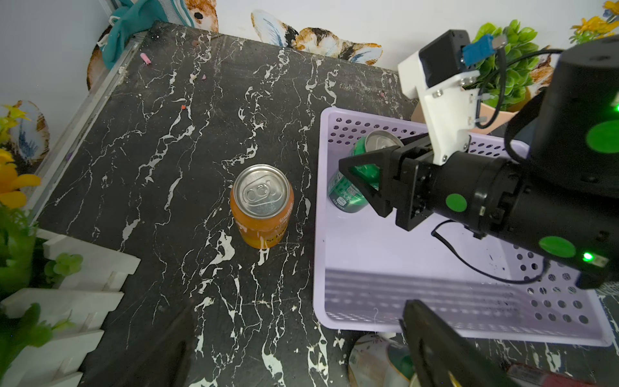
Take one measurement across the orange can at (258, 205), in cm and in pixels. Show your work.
True size ≈ 5.9 cm
Edges: (230, 198), (291, 213)
Size in pixels = √((291 - 230)² + (213 - 198)²) = 63 px
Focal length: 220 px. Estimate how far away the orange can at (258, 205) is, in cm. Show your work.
Distance = focal length × true size / size in pixels = 220 × 5.9 / 63 = 20.6 cm
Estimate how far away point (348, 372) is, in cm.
24.9
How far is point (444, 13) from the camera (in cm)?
42.1
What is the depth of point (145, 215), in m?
0.29
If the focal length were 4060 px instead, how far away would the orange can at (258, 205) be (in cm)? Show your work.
Distance = focal length × true size / size in pixels = 4060 × 5.9 / 63 = 380.2 cm
